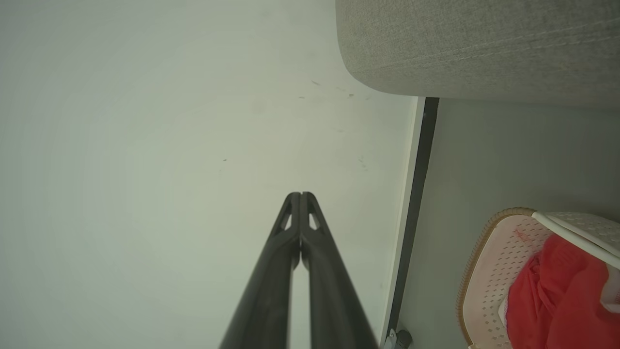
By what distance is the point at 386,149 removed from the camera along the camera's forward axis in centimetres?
67.0

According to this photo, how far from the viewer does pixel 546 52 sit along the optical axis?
0.13 m

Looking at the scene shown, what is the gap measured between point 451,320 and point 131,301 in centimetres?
103.9

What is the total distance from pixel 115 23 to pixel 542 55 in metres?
0.70

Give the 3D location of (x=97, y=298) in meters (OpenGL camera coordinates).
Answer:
(-0.732, -0.363, -0.753)

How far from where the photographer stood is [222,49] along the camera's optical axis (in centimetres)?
51.7

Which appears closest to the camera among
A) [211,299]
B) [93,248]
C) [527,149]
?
[527,149]

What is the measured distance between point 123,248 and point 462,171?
3.230ft

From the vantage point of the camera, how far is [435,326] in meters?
0.72

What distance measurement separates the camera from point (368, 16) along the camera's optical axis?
0.879ft

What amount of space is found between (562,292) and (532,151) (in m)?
0.24

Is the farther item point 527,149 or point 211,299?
point 211,299

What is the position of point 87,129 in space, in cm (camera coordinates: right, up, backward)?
(-54.5, 15.2, -53.8)

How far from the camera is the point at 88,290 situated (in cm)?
73.3

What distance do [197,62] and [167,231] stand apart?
47.8cm

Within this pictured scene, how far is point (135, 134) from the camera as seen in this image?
1.846ft

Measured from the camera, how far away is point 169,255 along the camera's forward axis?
2.375ft

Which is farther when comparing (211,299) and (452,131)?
(211,299)

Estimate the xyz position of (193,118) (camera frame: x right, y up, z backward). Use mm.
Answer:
(-293, 182, -570)

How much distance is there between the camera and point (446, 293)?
66.6cm

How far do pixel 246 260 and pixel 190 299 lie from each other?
270 mm

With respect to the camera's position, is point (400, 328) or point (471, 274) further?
point (400, 328)

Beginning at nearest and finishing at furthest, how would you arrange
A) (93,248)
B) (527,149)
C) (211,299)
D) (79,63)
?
1. (527,149)
2. (79,63)
3. (93,248)
4. (211,299)
